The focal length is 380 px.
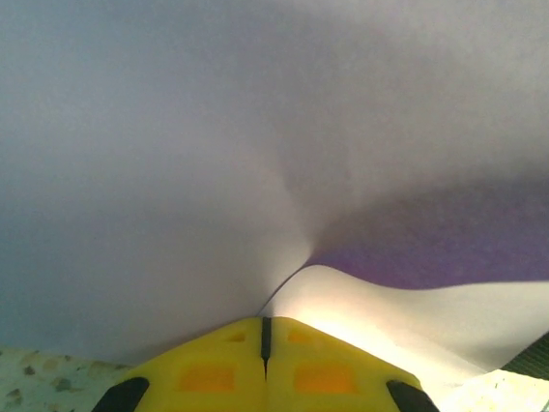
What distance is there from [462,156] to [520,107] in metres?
0.025

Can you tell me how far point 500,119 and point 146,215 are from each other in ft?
0.365

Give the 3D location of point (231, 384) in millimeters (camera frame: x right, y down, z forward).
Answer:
(-8, 31, 66)

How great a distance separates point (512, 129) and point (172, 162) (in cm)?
11.0

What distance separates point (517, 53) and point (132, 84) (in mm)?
112

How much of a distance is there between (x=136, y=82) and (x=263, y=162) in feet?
0.102

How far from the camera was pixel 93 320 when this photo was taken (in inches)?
2.73

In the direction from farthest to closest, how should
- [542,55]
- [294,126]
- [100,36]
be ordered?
[542,55] → [294,126] → [100,36]

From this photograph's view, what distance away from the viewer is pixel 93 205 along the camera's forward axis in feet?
0.210

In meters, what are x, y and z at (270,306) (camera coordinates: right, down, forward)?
(-0.001, 0.024, 0.093)

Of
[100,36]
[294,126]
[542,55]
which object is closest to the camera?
[100,36]

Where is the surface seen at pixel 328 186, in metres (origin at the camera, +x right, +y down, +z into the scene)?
(0.013, -0.005, 0.096)

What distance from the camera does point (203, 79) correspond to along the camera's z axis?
0.232 ft

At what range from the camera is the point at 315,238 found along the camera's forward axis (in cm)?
9.6

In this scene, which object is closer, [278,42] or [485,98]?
[278,42]

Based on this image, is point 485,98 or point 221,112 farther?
point 485,98

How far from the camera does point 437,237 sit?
11.9 cm

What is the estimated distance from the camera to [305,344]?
0.248 ft

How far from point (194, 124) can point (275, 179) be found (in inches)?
0.91

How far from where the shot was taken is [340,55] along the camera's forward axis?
88 millimetres

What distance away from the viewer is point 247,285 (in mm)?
87

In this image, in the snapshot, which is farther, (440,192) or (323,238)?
(440,192)

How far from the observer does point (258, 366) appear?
0.220ft
